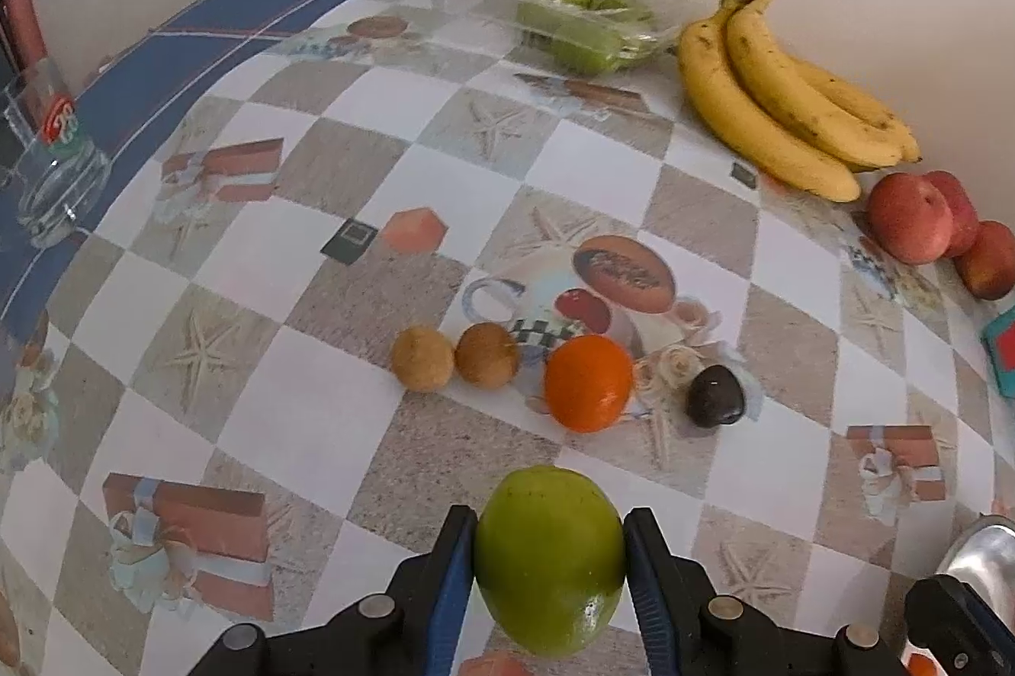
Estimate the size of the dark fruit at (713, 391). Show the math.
Real size ≈ 2.5 cm
Opposite edges: (709, 366), (719, 425)
Apparent size = √((719 - 709)² + (425 - 366)²) = 60 px
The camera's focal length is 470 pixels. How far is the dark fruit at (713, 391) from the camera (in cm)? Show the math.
Depth = focal length · real size / apparent size = 470 · 2.5 / 60 = 19.6 cm
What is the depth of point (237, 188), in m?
0.203
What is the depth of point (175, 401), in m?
0.163
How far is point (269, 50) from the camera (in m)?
0.243
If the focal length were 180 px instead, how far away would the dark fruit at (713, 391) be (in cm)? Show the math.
Depth = focal length · real size / apparent size = 180 · 2.5 / 60 = 7.5 cm
